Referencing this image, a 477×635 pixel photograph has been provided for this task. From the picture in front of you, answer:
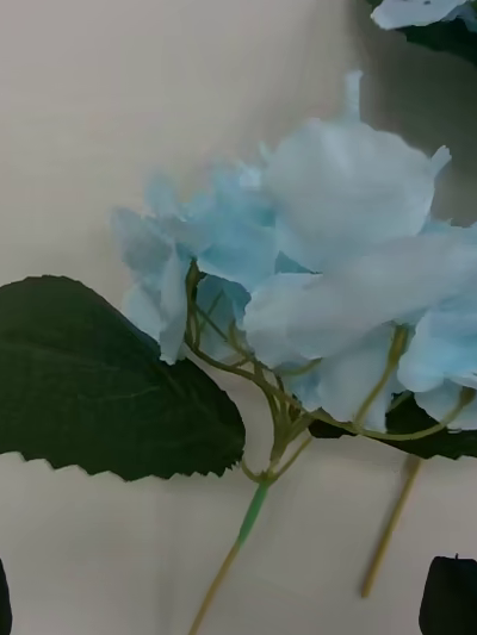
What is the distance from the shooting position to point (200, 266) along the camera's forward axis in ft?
0.43

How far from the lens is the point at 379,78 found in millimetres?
194

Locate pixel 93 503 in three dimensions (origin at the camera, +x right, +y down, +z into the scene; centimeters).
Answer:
(-6.3, 8.1, 19.6)

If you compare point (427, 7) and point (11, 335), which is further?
point (427, 7)

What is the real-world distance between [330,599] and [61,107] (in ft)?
0.79

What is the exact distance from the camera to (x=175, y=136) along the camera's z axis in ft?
0.62

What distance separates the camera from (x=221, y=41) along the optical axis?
0.19 m

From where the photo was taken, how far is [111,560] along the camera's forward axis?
198mm

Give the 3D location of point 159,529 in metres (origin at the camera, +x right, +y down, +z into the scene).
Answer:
(-0.035, 0.093, 0.199)

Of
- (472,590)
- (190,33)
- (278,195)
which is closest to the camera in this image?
(472,590)

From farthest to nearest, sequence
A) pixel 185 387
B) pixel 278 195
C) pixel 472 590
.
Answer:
1. pixel 185 387
2. pixel 278 195
3. pixel 472 590

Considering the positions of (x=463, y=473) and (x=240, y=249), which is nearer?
(x=240, y=249)

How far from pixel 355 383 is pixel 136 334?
7.5cm

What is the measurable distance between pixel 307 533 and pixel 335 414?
103 mm

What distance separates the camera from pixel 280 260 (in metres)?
0.13

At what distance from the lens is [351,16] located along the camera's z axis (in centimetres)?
19.2

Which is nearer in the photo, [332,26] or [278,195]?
[278,195]

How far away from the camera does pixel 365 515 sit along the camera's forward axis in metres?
0.21

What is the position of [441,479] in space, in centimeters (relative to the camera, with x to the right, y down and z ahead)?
(9.0, 7.2, 20.7)

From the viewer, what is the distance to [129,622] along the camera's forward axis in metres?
0.20

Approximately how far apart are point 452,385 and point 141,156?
142mm

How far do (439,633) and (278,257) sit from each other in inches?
3.69

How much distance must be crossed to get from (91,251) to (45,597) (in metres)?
0.15
